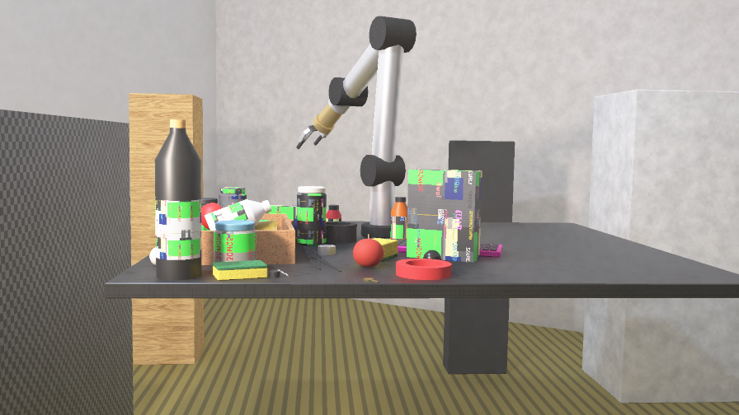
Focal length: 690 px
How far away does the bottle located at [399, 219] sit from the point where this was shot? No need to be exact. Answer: 1.9 m.
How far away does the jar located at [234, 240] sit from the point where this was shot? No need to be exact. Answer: 1.4 m.
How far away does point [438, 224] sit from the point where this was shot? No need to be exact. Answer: 1.6 m.
